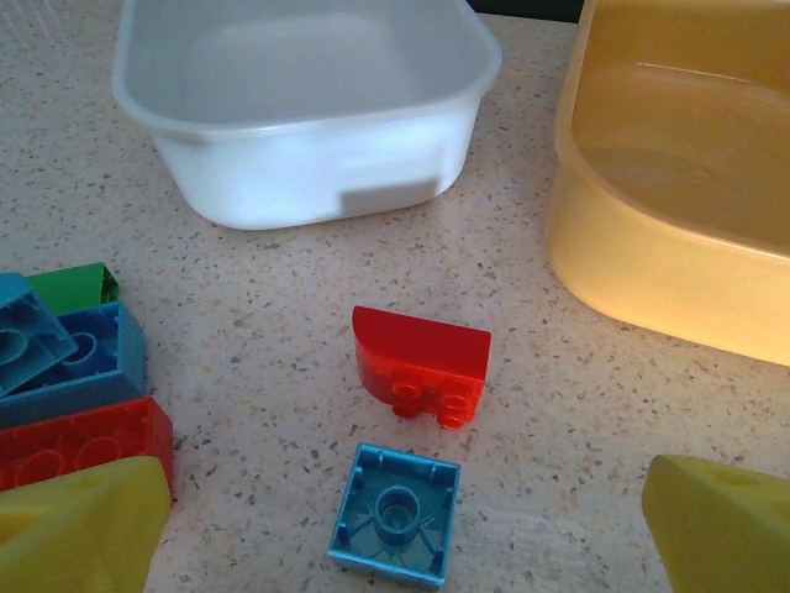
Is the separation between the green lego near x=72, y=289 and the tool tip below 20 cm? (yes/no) yes
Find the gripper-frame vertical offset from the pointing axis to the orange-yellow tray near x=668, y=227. The up/down move of the end effector in its own frame that lines it up with the orange-yellow tray near x=668, y=227 is 2.9 cm up.
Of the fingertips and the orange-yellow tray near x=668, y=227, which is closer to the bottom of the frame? The fingertips are nearer the bottom of the frame than the orange-yellow tray near x=668, y=227.
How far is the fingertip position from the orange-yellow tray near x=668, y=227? The orange-yellow tray lies roughly 10.9 cm from the fingertips.
